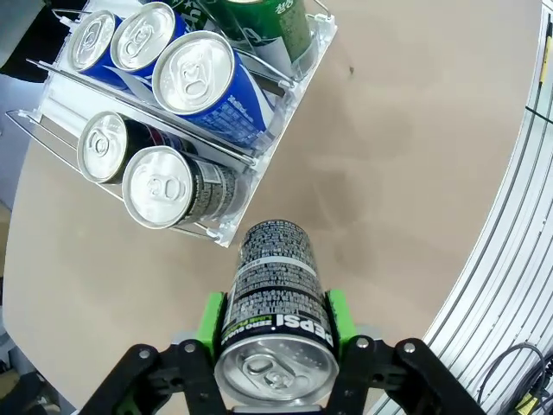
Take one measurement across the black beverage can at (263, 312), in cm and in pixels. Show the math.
Physical span: about 4.3 cm
Opposite edges: (225, 312), (327, 312)
Span in pixels = 327 - 225 = 102 px
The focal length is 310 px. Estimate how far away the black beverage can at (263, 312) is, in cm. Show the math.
Distance from the camera = focal length * physical span / span in pixels = 310 * 4.3 / 102 = 13.1 cm
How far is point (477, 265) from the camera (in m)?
0.39
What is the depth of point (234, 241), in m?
0.31
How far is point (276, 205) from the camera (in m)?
0.30
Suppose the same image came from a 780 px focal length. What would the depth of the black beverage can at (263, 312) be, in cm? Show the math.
Distance from the camera = focal length * physical span / span in pixels = 780 * 4.3 / 102 = 32.9 cm
